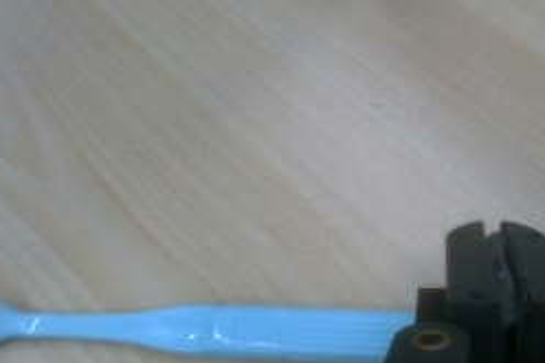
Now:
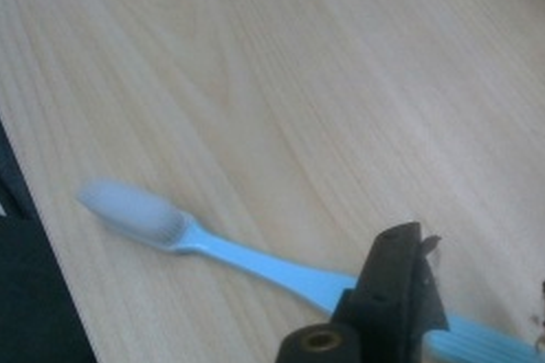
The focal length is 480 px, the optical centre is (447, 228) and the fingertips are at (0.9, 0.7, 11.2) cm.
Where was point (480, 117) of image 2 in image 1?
[310, 104]
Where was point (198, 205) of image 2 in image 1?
[16, 282]
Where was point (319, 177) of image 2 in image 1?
[146, 213]
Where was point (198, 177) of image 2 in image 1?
[11, 253]
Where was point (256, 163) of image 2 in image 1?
[74, 220]
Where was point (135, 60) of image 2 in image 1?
out of view
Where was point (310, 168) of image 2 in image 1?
[135, 207]
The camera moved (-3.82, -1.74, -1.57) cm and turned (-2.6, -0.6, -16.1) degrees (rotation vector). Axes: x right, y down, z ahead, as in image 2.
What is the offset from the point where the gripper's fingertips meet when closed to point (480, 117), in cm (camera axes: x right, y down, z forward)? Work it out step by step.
Same point in image 1: (310, 104)
Lens distortion: small
Corrected for the turn = (310, 104) rotated by (2.6, 0.6, 16.1) degrees = (357, 48)
Shift in x = 357 - 480 = -123 px
Pixels from centre = 357 - 447 = -90 px
Depth = (focal length * move right - pixels from centre * move ahead) / shift = (480 * (-3.82) - (-90) * (-1.57)) / (-123) = (-1833.6 - 141.3) / (-123) = -1974.9 / (-123) = 16.1 cm
Right of the camera = (x - centre x) * depth / focal length = (480 - 447) * 16.1 / 480 = 1.1 cm
Down from the camera = (y - centre y) * depth / focal length = (117 - 228) * 16.1 / 480 = -3.7 cm
From the fingertips = (right, down, depth) - fingertips = (1.1, -3.7, 16.1) - (0.9, 0.7, 11.2) = (0.2, -4.4, 4.9) cm
Would closing now pinch that exact spot? no
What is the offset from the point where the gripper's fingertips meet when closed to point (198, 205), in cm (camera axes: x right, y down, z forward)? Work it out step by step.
Same point in image 1: (16, 282)
Lens distortion: small
Corrected for the turn = (16, 282) rotated by (2.6, 0.6, 16.1) degrees = (29, 140)
Shift in x = 29 - 198 = -169 px
Pixels from centre = 29 - 447 = -418 px
Depth = (focal length * move right - pixels from centre * move ahead) / shift = (480 * (-3.82) - (-418) * (-1.57)) / (-169) = (-1833.6 - 656.26) / (-169) = -2489.86 / (-169) = 14.7 cm
Right of the camera = (x - centre x) * depth / focal length = (198 - 447) * 14.7 / 480 = -7.6 cm
Down from the camera = (y - centre y) * depth / focal length = (205 - 228) * 14.7 / 480 = -0.7 cm
From the fingertips = (right, down, depth) - fingertips = (-7.6, -0.7, 14.7) - (0.9, 0.7, 11.2) = (-8.5, -1.4, 3.5) cm
Would closing now pinch that exact spot? no
